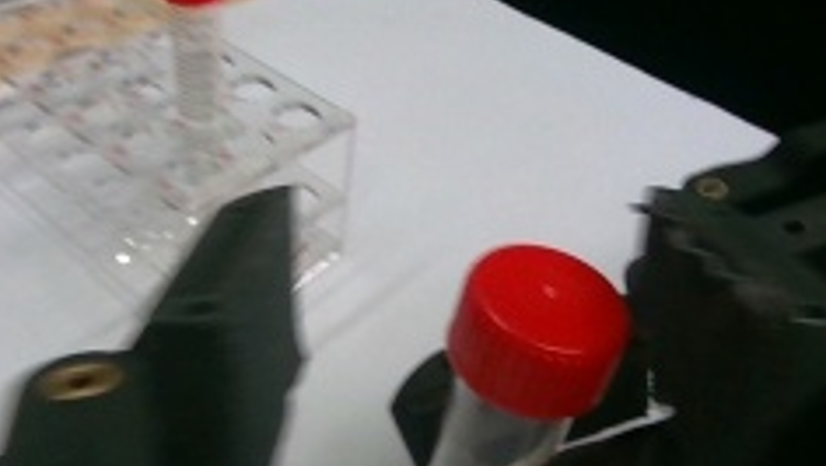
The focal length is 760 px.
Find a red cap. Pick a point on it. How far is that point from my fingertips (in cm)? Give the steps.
Where the fingertips would meet: at (464, 273), depth ≈ 11.4 cm
Red cap: at (540, 327), depth ≈ 8.8 cm
Ahead = object depth − fingertip depth = 8.8 − 11.4 = -2.6 cm
Right of the fingertips ≈ 0.7 cm
Down from the fingertips ≈ 0.5 cm
Total distance = √(ahead² + right² + down²) = √((-2.6)² + 0.7² + 0.5²) = 2.7 cm
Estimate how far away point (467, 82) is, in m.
0.447
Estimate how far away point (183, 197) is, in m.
0.239
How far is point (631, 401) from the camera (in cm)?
12.3
